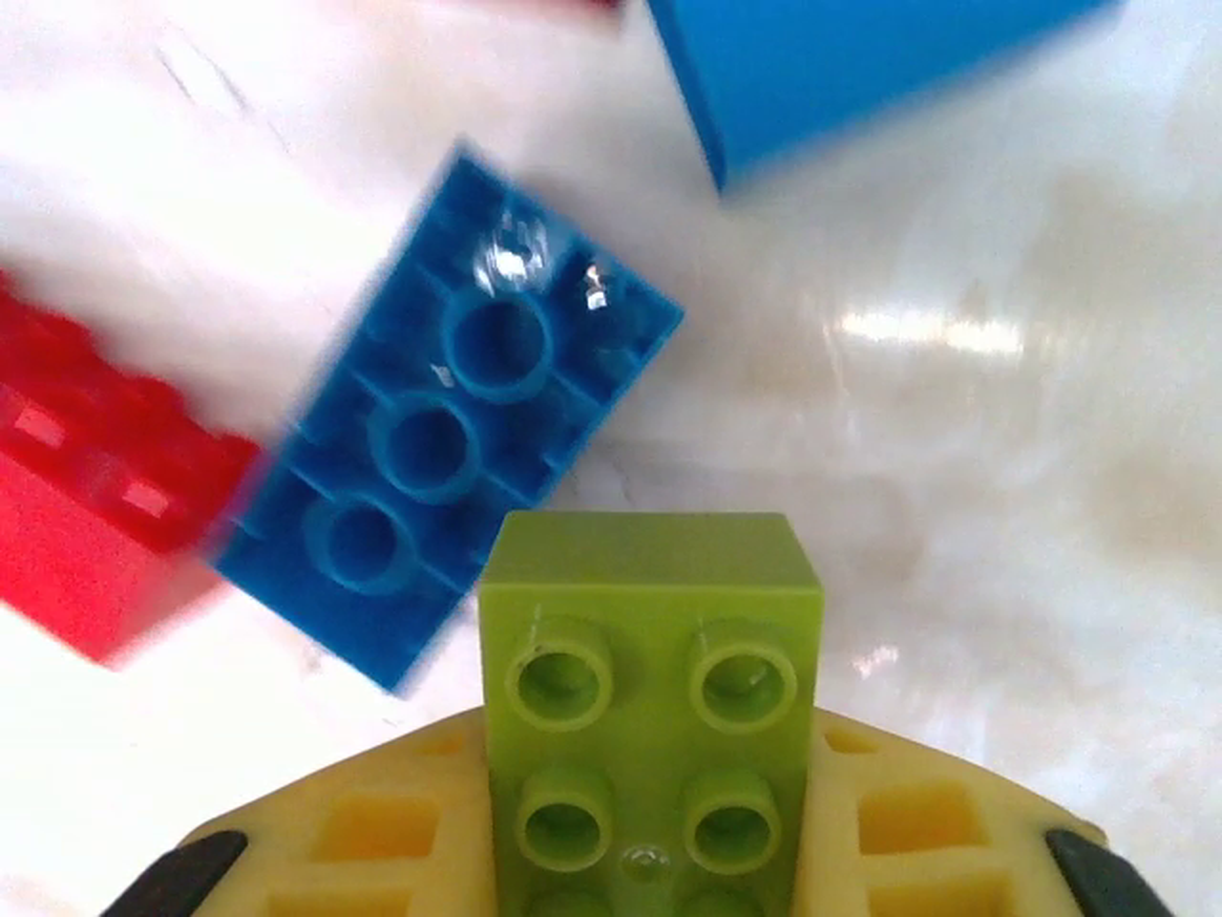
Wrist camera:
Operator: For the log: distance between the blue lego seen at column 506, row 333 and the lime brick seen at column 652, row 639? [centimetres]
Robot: 5.0 cm
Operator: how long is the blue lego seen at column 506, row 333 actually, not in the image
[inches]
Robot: 2.5 in
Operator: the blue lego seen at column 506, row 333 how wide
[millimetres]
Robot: 31 mm
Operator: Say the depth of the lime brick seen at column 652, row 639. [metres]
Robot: 0.062 m
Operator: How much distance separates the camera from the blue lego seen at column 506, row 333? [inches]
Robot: 3.8 in
